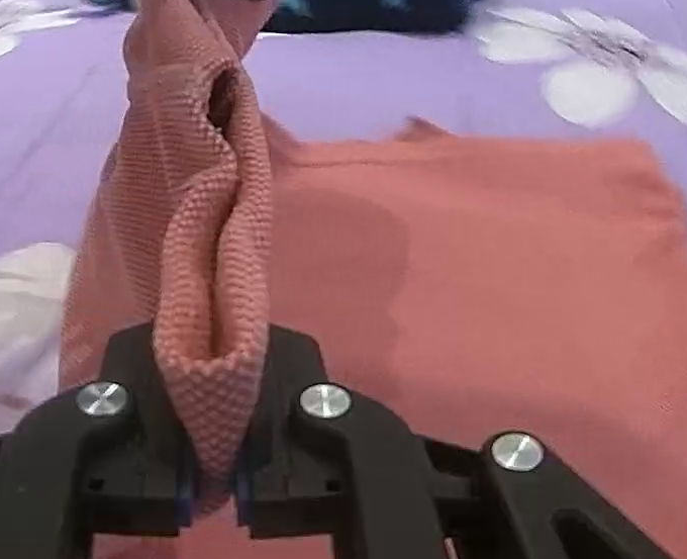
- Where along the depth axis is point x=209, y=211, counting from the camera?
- About 106 mm.
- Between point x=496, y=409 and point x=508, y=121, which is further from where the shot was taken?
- Point x=508, y=121, it's more distant.
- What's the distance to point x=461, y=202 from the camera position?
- The camera is 295 mm from point x=461, y=202.
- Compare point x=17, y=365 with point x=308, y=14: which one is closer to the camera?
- The closer one is point x=17, y=365.
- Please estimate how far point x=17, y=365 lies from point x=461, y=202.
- Around 210 mm.
